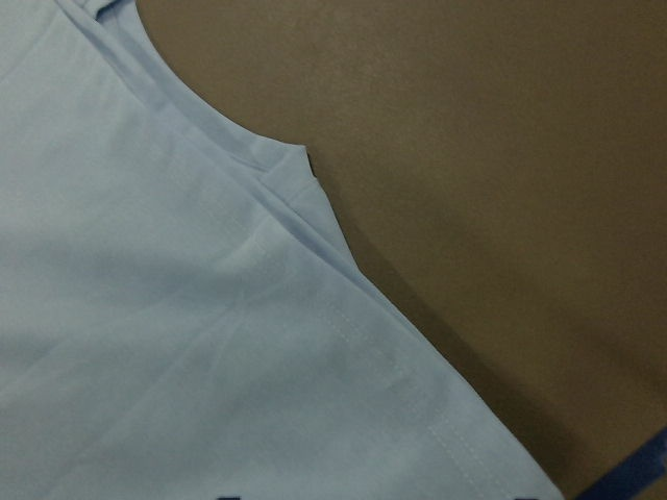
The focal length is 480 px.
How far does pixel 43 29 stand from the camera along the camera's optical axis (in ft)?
0.984

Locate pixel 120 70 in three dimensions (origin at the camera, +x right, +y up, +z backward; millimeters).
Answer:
(-121, 101, -272)

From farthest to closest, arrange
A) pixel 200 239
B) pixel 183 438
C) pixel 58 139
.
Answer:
1. pixel 58 139
2. pixel 200 239
3. pixel 183 438

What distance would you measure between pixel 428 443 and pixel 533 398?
4.1 centimetres

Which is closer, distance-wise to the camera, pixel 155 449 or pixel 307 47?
pixel 155 449

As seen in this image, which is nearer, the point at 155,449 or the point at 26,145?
the point at 155,449

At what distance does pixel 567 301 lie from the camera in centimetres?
17.9

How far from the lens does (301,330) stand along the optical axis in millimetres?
204

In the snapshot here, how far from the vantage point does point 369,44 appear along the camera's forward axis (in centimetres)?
23.2

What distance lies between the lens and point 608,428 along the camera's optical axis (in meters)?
0.165

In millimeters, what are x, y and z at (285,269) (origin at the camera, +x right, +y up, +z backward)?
(-22, -9, -213)

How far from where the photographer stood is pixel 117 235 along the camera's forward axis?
24.2cm

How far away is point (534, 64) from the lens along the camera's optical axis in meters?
0.207

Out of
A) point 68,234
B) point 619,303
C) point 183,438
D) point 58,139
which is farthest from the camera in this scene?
point 58,139

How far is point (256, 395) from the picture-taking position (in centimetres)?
20.1

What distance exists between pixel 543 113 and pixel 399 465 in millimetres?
152

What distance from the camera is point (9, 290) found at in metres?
0.251

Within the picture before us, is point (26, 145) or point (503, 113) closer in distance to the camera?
point (503, 113)

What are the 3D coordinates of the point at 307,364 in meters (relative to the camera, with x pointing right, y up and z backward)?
(-0.011, -0.048, -0.199)

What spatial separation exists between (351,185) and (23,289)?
0.179 metres

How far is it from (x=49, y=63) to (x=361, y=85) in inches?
7.80

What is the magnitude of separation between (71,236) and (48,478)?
0.378 feet

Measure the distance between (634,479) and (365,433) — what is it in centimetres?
9.2
